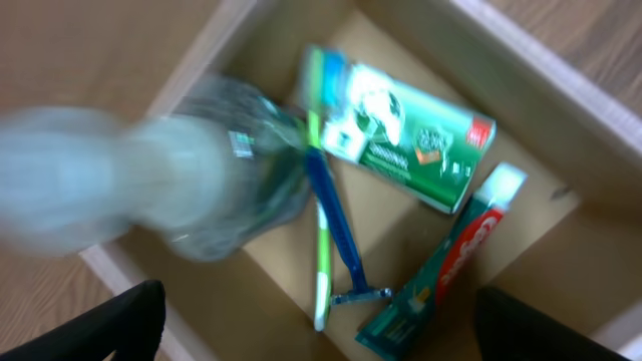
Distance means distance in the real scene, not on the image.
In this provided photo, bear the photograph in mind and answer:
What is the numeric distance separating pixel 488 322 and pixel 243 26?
137mm

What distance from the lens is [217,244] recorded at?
0.136m

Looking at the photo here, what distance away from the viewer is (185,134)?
0.365 ft

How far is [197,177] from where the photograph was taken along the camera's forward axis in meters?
0.108

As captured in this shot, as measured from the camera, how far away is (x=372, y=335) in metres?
0.222

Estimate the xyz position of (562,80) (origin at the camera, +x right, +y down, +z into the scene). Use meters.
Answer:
(0.076, -0.032, 0.102)

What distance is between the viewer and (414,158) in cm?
18.5

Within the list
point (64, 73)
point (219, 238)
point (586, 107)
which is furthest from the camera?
point (64, 73)

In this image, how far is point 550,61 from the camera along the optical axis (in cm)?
10.2

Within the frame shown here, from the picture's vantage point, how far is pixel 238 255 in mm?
240

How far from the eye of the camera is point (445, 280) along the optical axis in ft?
0.669

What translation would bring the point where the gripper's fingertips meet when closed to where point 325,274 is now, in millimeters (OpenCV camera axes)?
(3, 30, 129)

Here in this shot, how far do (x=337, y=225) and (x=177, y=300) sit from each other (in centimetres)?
10.3

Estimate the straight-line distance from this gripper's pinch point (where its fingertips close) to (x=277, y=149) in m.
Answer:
0.074

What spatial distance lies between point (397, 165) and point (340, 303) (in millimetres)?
108

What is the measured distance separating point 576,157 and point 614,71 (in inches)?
3.44

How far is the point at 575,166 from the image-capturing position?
0.152m

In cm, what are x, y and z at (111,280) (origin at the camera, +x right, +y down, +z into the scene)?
(-10.1, 4.8, 15.5)

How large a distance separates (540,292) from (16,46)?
0.447m

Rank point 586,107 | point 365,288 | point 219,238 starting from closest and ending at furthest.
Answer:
point 586,107, point 219,238, point 365,288

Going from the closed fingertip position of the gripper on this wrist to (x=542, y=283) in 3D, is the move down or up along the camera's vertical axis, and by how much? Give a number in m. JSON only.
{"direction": "down", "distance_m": 0.018}

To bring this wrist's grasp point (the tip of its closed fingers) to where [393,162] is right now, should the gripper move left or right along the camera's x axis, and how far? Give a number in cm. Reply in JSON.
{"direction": "right", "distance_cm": 4.3}

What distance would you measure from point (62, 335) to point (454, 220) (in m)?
0.200

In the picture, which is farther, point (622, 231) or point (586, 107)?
point (622, 231)

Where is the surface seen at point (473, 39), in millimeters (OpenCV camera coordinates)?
(55, -52, 118)

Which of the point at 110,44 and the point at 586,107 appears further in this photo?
the point at 110,44

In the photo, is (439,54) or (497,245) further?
(497,245)
